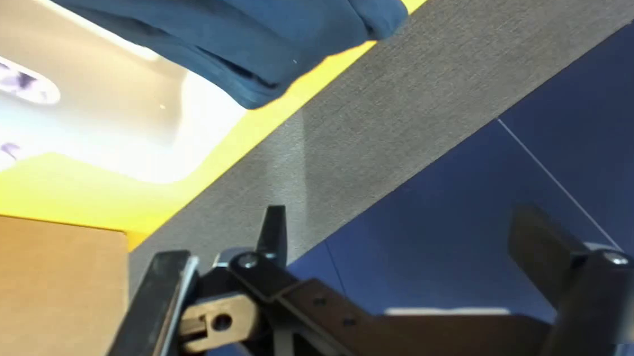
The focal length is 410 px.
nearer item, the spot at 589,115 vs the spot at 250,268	the spot at 250,268
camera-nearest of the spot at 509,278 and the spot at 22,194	the spot at 22,194
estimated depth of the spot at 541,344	0.085 m
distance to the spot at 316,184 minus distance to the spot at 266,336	1.699 m
